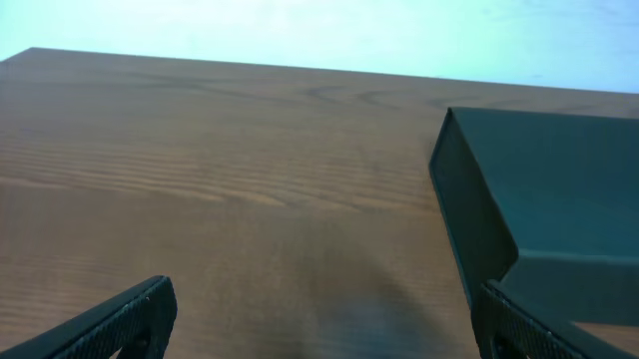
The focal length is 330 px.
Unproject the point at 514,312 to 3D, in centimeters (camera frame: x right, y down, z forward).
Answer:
(4.5, 3.1, 7.5)

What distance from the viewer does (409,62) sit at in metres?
0.59

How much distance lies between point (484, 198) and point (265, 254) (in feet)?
0.60

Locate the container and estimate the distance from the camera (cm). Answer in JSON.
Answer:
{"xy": [559, 179], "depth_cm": 24.9}

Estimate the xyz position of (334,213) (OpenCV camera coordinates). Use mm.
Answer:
(13, 33, 321)

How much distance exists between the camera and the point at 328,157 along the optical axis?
391 mm

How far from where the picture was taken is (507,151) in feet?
0.90

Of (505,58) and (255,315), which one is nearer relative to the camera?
(255,315)

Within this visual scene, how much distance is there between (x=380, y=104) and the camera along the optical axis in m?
0.50

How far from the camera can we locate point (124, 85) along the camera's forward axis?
504 millimetres

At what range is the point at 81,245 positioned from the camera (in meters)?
0.27

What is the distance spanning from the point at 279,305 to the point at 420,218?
0.16 meters

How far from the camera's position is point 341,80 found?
0.56m

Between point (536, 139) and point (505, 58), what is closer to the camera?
point (536, 139)

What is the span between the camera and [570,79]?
59.9 cm

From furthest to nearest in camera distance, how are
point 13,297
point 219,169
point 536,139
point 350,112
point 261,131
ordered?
point 350,112 → point 261,131 → point 219,169 → point 536,139 → point 13,297

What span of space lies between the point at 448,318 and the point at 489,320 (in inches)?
7.11

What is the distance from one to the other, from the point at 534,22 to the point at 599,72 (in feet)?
0.57
